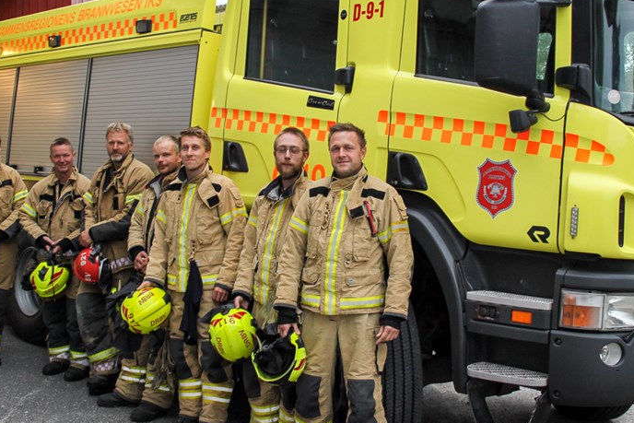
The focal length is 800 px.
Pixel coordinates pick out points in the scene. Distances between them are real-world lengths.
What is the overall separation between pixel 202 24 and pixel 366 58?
5.22ft

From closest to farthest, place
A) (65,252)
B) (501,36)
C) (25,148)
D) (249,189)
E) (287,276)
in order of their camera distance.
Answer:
(501,36)
(287,276)
(249,189)
(65,252)
(25,148)

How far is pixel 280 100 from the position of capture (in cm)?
451

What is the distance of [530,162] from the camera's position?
3.49 metres

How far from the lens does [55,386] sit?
554 cm

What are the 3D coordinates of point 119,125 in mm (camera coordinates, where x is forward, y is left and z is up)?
(5280, 1301, 566)

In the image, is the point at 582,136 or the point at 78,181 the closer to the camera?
the point at 582,136

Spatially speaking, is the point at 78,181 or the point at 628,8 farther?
the point at 78,181

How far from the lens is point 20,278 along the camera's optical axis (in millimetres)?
6735

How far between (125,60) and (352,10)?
2334 millimetres

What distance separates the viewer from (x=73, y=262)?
5.64m

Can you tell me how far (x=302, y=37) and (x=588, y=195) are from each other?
74.8 inches

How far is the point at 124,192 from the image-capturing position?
17.4ft

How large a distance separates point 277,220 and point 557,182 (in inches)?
55.7

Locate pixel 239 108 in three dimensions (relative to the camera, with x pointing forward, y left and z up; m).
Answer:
(4.74, 0.46, 0.61)

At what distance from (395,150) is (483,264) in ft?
2.33

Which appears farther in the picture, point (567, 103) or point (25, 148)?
point (25, 148)

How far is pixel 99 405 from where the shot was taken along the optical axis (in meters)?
5.10

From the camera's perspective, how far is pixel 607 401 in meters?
3.37

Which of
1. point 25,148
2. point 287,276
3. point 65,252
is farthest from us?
point 25,148

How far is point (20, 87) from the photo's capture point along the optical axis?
7114 millimetres

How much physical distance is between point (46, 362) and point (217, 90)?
8.77ft

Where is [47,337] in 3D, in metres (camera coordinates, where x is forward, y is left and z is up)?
(6.23, 2.06, -0.96)
